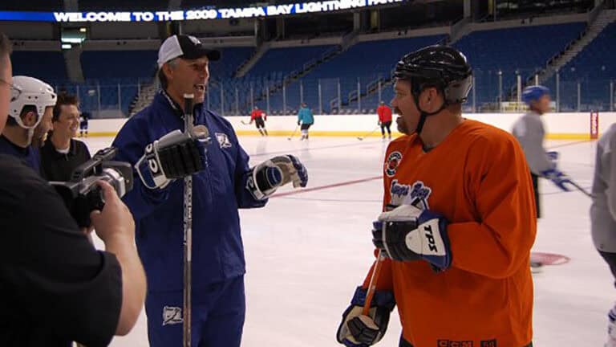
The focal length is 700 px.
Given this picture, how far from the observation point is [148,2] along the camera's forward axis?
112 feet

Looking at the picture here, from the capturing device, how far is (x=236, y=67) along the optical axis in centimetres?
3331

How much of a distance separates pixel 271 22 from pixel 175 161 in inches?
1319

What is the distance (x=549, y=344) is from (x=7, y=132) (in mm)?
2881

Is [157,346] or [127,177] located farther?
[157,346]

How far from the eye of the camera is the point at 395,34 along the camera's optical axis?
100 ft

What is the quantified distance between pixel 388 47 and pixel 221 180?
28.2 metres

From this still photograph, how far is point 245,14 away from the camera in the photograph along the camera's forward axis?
3142cm

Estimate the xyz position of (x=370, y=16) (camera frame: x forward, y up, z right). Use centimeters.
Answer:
(3234, 728, 292)

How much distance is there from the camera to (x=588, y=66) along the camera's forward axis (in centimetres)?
2334

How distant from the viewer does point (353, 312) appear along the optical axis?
7.06ft

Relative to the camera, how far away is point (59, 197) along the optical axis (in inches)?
42.9

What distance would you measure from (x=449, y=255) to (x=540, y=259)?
13.2 feet

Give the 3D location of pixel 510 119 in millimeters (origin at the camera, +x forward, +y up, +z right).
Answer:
(18812, 1463, 5471)

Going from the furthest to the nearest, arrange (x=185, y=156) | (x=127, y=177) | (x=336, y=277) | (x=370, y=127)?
(x=370, y=127) > (x=336, y=277) > (x=185, y=156) > (x=127, y=177)

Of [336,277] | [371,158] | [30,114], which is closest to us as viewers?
[30,114]

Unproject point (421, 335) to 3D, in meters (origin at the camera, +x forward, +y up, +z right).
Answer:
(1.97, -0.46, 0.32)

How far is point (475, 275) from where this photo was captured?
1900mm

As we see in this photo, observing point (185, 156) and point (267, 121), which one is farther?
point (267, 121)

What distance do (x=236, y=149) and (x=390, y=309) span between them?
0.92m

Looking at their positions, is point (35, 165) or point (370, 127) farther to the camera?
point (370, 127)

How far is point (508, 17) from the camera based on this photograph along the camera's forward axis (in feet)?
90.8

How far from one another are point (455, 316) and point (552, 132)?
17.4 metres
